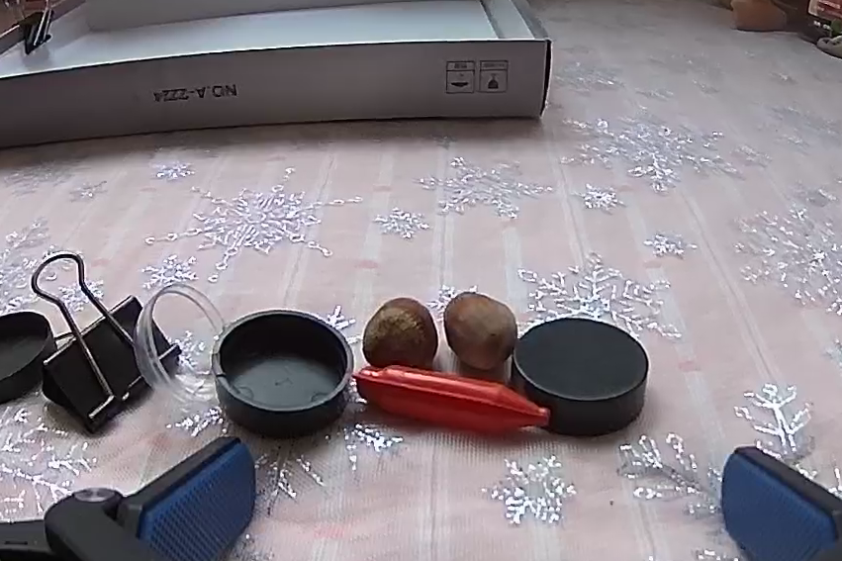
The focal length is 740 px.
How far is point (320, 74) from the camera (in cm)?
29.7
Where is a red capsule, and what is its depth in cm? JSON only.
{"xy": [448, 398], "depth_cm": 16.7}
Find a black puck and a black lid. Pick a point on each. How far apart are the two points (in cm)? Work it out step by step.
Black puck: pixel (580, 374), depth ≈ 17.2 cm
Black lid: pixel (283, 371), depth ≈ 17.6 cm
Difference in the image plane ≈ 7.2 cm
Depth difference = 17.6 - 17.2 = 0.4 cm
Total distance = sqrt(difference in the image plane^2 + depth difference^2) = sqrt(7.2^2 + 0.4^2) = 7.2 cm
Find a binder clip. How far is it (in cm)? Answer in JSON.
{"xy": [34, 28], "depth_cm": 38.1}
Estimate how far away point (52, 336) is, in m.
0.18
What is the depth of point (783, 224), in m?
0.25
